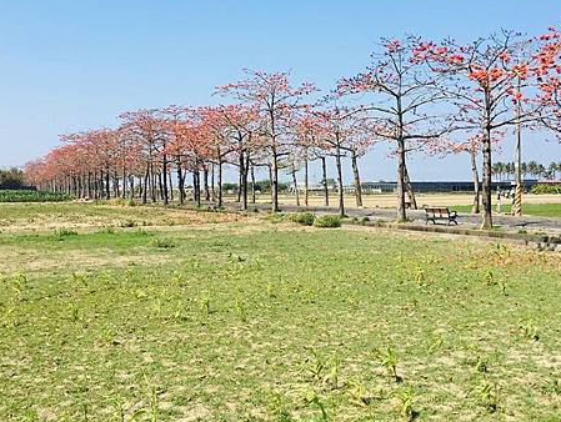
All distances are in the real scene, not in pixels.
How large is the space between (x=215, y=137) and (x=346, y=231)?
88.7ft

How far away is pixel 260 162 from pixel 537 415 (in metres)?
49.5

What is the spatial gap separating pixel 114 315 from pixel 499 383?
19.7ft

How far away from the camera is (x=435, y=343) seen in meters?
7.10

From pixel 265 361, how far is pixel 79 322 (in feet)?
11.9

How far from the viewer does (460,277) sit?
12.3 m

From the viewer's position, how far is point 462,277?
40.5 feet

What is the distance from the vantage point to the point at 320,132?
41180 mm

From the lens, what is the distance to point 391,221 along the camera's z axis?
94.9ft

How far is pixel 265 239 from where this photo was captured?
2266cm

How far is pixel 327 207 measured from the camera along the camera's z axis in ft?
164

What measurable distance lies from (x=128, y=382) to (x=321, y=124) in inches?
1402

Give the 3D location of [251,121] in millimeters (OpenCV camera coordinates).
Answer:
(-2244, -6979, 46511)

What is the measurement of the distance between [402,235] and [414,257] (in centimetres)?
794

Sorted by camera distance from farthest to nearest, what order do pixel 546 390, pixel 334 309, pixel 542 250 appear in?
pixel 542 250, pixel 334 309, pixel 546 390

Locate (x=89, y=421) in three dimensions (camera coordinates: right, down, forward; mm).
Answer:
(-1651, 1816, 5256)

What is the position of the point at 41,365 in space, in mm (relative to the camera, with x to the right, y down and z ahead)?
(-2766, 1785, 7029)

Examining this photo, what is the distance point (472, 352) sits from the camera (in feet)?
22.6

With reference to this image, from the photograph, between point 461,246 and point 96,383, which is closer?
point 96,383

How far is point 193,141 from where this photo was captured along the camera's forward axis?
55714 millimetres

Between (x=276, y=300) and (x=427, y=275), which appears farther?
(x=427, y=275)

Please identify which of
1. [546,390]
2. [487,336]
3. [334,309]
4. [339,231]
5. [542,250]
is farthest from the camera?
[339,231]

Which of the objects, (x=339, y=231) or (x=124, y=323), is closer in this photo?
(x=124, y=323)
